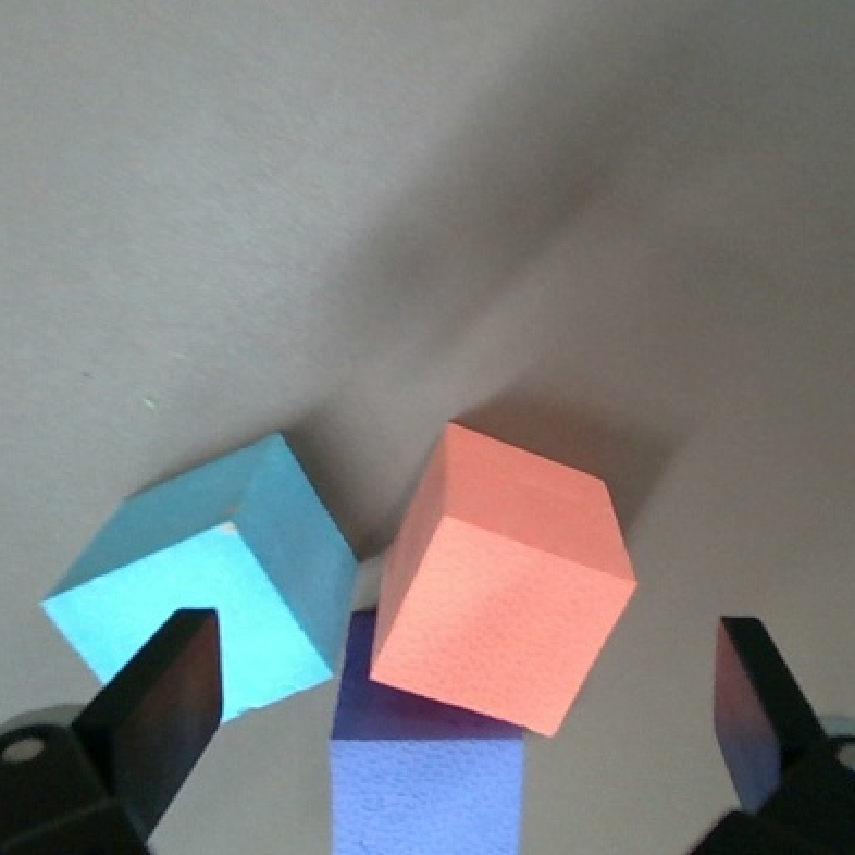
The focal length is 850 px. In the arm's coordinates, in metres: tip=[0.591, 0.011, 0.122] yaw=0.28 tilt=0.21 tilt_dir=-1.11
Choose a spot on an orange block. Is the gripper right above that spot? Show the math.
Orange block: at (499, 575)
Where the gripper would land: (477, 417)
Gap right in the picture ≈ 0.006 m
Gap up in the picture ≈ -0.023 m
Picture right, in the arm's axes = (cos(yaw), sin(yaw)) = (cos(0.28), sin(0.28)) = (0.961, 0.276)
Picture up, in the arm's axes = (-sin(yaw), cos(yaw)) = (-0.276, 0.961)
Move = gap right · picture right + gap up · picture up = 0.006 · (0.961, 0.276) + (-0.023) · (-0.276, 0.961) = (0.012, -0.020) m
Goal = tip + move = (0.591, 0.011) + (0.012, -0.020) = (0.603, -0.009) m
Length of the move = √(0.012² + (-0.020)²) = 0.023 m
Lined up (within 0.02 m)? 0.023 ≥ 0.02, so no
